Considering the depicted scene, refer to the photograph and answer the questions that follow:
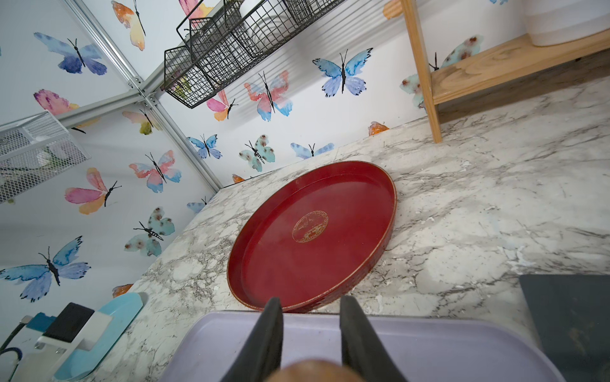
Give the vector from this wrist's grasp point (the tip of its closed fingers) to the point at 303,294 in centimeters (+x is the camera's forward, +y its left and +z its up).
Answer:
(17.6, 0.4, -7.3)

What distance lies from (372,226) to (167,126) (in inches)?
31.33

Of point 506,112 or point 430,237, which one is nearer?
point 430,237

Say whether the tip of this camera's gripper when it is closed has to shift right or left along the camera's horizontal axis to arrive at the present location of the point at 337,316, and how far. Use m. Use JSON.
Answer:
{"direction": "right", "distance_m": 0.030}

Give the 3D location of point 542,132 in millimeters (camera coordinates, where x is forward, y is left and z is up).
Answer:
(286, -317, 71)

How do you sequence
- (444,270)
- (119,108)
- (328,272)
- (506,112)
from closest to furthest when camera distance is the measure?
1. (444,270)
2. (328,272)
3. (506,112)
4. (119,108)

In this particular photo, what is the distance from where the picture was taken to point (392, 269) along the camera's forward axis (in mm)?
242

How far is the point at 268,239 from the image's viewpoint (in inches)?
16.05

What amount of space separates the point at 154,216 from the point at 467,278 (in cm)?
81.5

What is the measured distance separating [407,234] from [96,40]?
973 millimetres

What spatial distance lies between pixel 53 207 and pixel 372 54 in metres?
0.834

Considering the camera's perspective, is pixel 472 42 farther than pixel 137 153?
No

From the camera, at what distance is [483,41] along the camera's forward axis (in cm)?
40.3

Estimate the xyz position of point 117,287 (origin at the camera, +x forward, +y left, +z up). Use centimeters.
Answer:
(58.4, 52.0, -25.0)

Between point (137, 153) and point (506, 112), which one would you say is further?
point (137, 153)

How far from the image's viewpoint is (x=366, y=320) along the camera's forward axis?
7.1cm

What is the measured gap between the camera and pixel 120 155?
0.652 meters

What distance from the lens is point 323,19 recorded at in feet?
1.561

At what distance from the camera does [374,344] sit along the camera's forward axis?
0.199 ft

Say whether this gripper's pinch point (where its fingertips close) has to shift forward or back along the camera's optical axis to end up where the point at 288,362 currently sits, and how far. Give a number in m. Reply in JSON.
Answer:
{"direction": "back", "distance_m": 0.034}

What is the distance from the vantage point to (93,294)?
54.4 centimetres

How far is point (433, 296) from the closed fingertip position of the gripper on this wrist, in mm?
167

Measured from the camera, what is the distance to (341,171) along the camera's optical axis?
0.448 meters

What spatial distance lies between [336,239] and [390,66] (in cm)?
39.0

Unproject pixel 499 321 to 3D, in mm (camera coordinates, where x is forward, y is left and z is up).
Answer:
(167, -152, -96)

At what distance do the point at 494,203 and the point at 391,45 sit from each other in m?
0.373

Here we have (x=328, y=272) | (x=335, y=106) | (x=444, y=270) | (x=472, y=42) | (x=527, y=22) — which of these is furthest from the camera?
(x=335, y=106)
